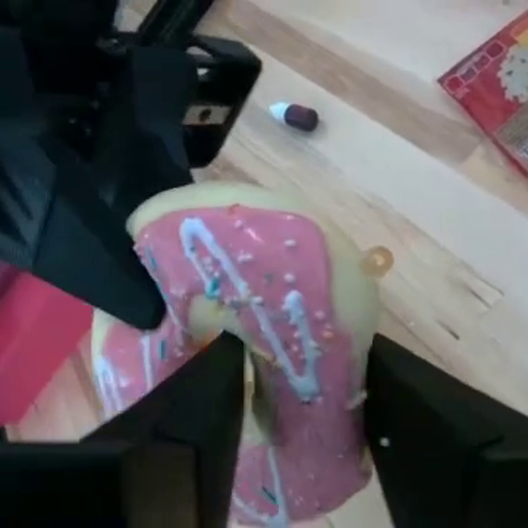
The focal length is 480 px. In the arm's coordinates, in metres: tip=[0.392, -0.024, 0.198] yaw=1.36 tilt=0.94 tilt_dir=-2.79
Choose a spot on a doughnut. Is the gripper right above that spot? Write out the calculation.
Doughnut: at (253, 264)
Where the gripper would land: (303, 347)
Offset right in the picture ≈ 0.004 m
Offset up in the picture ≈ 0.011 m
Picture right, in the arm's axes = (cos(yaw), sin(yaw)) = (cos(1.36), sin(1.36)) = (0.209, 0.978)
Picture up, in the arm's axes = (-sin(yaw), cos(yaw)) = (-0.978, 0.209)
Move = offset right × picture right + offset up × picture up = 0.004 × (0.209, 0.978) + 0.011 × (-0.978, 0.209) = (-0.010, 0.006) m
Goal = tip + move = (0.392, -0.024) + (-0.010, 0.006) = (0.382, -0.018) m
Length of the move = √((-0.010)² + 0.006²) = 0.012 m
Lined up (within 0.02 m)? 0.012 < 0.02, so yes
